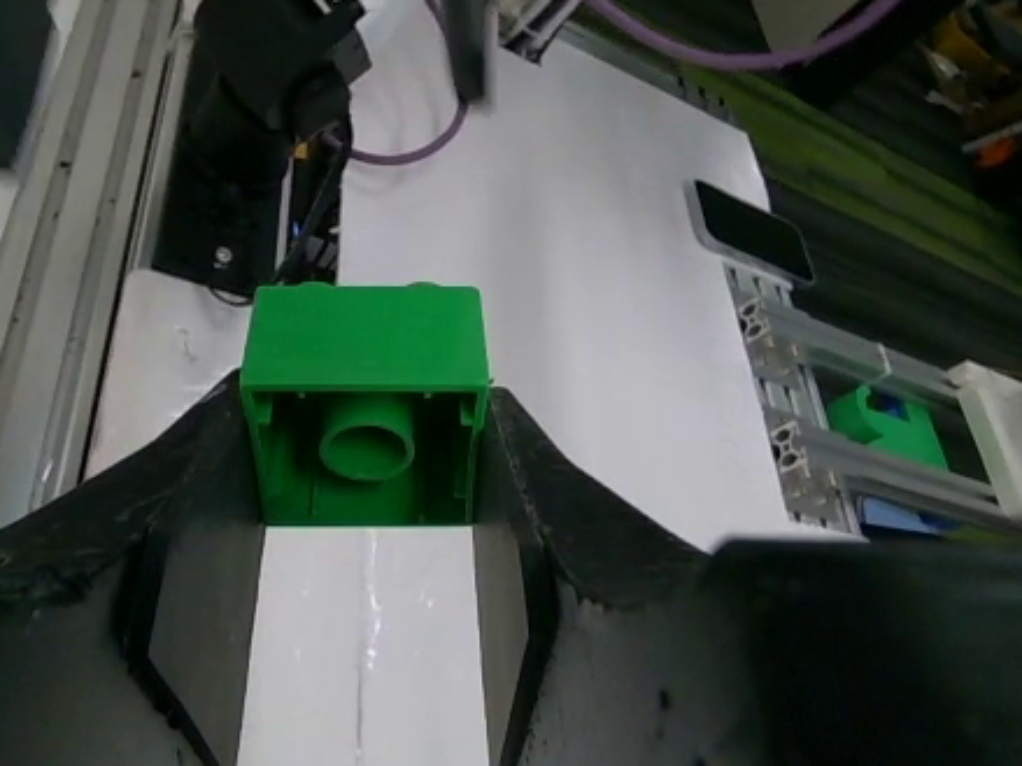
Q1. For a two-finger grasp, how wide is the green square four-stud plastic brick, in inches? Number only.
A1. 1.3

